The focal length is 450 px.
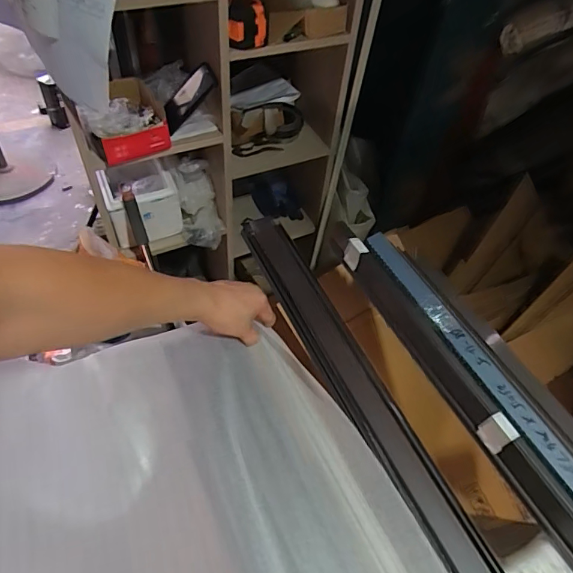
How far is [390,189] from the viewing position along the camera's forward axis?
1.359 metres

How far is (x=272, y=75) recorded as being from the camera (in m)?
1.135

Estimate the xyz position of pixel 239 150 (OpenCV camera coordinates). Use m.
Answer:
(-0.125, -0.358, 1.157)

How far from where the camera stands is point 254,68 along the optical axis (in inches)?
43.61

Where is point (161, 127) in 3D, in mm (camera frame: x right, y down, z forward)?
(-254, -324, 890)

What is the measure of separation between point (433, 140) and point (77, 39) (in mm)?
930

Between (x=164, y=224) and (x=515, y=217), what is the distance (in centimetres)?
105.3

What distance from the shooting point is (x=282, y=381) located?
630 millimetres

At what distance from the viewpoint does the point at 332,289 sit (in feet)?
3.494

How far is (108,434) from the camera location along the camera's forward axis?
0.643 meters

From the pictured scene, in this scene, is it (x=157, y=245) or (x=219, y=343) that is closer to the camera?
(x=219, y=343)

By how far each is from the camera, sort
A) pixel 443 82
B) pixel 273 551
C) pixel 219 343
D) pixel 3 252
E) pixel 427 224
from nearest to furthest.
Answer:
pixel 3 252, pixel 273 551, pixel 219 343, pixel 443 82, pixel 427 224

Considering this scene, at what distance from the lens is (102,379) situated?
26.32 inches

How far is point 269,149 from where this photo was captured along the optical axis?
3.835 feet

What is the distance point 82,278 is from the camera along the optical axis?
404 millimetres

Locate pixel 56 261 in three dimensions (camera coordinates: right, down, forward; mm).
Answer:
(-193, -21, 378)

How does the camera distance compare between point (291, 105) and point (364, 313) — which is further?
point (291, 105)

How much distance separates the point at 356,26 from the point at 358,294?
59.8 centimetres

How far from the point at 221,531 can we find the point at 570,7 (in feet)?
5.887

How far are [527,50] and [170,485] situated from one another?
1733 mm

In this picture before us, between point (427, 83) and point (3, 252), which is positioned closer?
point (3, 252)

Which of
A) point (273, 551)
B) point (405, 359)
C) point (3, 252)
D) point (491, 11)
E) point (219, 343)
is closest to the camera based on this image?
point (3, 252)

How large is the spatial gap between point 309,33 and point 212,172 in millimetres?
436
